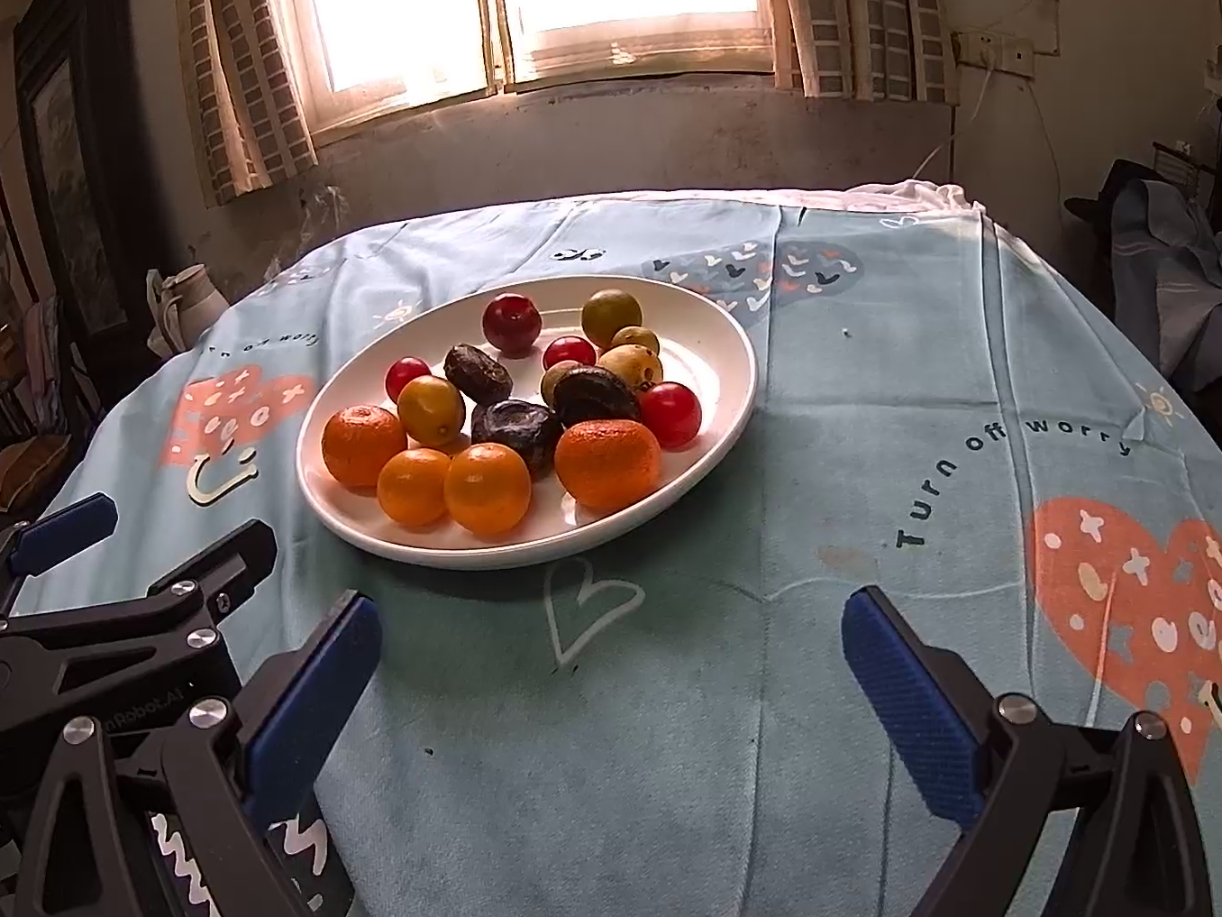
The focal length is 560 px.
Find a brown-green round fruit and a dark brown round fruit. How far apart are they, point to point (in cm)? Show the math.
Brown-green round fruit: at (430, 403), depth ~ 27.8 cm
Dark brown round fruit: at (589, 395), depth ~ 25.6 cm
Gap across the image ~ 8.5 cm
Depth gap = 27.8 - 25.6 = 2.2 cm
Distance = sqrt(gap across the image**2 + depth gap**2) = sqrt(8.5**2 + 2.2**2) = 8.8 cm
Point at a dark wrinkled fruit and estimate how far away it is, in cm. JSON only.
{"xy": [469, 366], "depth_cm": 30.2}
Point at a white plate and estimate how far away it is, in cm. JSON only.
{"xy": [705, 353], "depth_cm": 31.7}
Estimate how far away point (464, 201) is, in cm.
110.9
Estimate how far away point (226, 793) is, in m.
0.04
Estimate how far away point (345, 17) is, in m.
0.92
